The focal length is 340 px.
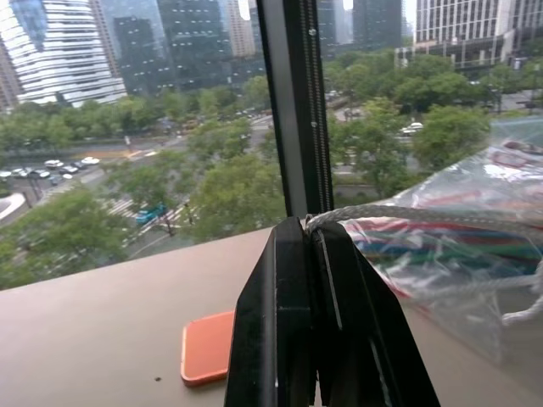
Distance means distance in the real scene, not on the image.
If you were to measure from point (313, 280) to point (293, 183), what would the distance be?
2.667 ft

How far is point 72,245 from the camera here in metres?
0.996

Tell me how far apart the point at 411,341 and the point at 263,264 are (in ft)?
0.112

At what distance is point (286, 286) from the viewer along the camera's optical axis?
0.067 m

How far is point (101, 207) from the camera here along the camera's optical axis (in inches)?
38.53

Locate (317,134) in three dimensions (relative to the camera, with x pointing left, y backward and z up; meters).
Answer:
(-0.105, -0.778, 0.164)

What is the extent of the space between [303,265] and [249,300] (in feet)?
0.046

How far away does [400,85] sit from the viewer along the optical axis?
894mm

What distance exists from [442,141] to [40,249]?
1.216 m

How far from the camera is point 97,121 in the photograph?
901 millimetres

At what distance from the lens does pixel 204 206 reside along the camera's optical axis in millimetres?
1022

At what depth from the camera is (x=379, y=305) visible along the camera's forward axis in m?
0.064

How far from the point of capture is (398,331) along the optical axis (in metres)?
0.061

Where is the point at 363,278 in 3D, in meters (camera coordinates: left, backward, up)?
(-0.019, -0.069, -0.015)

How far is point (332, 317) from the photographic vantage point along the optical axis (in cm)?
6.2

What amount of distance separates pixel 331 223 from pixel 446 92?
0.985 meters

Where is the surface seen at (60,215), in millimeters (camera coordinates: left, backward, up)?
(617, -965, -31)

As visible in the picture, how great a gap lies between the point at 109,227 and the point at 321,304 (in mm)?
1061
